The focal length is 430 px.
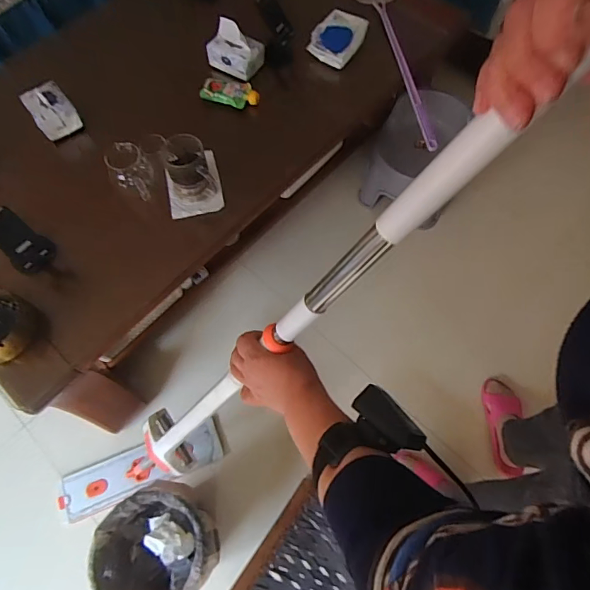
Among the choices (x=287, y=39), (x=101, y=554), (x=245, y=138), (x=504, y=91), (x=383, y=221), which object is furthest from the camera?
(x=245, y=138)

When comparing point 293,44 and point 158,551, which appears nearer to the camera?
point 158,551

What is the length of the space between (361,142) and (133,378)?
1.041m

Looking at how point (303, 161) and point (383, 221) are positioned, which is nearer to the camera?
point (383, 221)

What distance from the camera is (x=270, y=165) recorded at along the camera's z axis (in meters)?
1.327

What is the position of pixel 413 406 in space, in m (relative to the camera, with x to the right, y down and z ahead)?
(0.361, 0.340, 1.311)

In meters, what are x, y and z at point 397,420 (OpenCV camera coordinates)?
(0.094, 0.116, 0.397)

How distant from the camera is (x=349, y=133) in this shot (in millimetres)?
1322

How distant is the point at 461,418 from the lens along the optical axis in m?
1.281

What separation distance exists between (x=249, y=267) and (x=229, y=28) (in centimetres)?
71.3

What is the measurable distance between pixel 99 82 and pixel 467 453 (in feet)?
4.763

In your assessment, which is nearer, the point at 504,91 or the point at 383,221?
the point at 504,91

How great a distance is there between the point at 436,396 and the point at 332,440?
101.3 centimetres

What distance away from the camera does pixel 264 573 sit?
861 mm

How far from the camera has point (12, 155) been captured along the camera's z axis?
1.120 meters

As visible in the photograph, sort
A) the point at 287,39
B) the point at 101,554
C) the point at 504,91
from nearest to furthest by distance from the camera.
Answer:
the point at 504,91, the point at 101,554, the point at 287,39

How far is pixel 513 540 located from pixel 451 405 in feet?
3.965

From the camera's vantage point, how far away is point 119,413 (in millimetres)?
1187

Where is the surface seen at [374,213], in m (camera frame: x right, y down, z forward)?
(0.291, -0.298, 1.569)

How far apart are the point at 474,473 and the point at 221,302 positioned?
93.4cm

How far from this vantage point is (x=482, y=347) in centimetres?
131.0

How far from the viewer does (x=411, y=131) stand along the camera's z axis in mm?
1391

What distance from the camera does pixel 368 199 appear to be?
4.840ft
